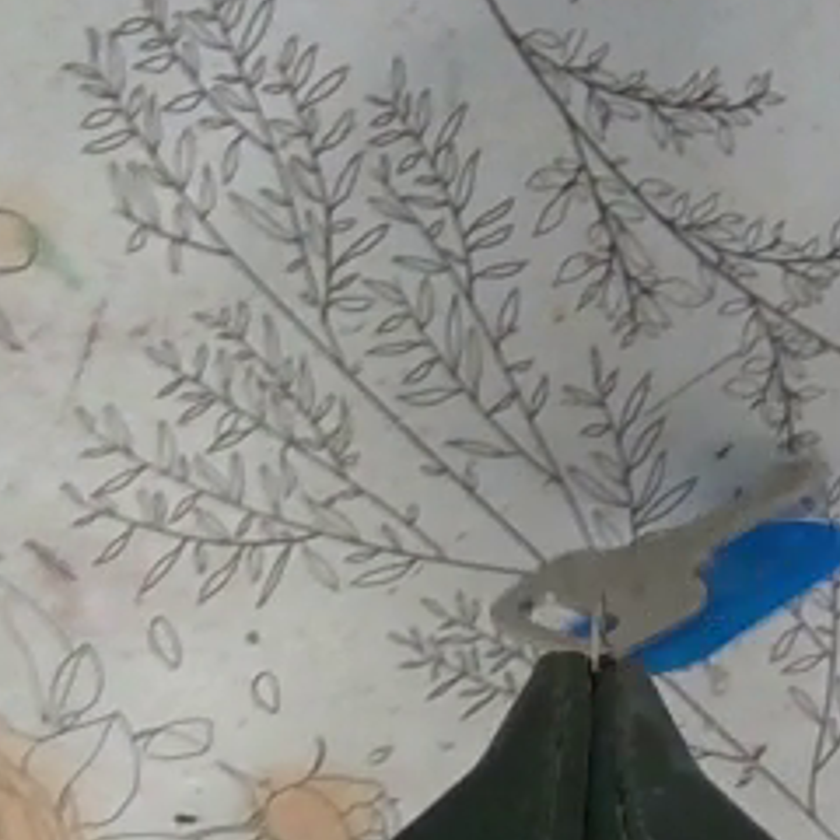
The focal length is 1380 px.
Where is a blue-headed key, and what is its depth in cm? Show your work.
Pixel: (663, 600)
Endpoints: (537, 647), (838, 523)
Apparent size = √((838 - 537)² + (647 - 523)²) = 326 px
Actual size ≈ 4.5 cm
Depth = focal length · actual size / apparent size = 1380 · 4.5 / 326 = 19.0 cm
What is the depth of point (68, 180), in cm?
17.2
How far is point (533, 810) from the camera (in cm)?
9.8
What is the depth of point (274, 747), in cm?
19.4
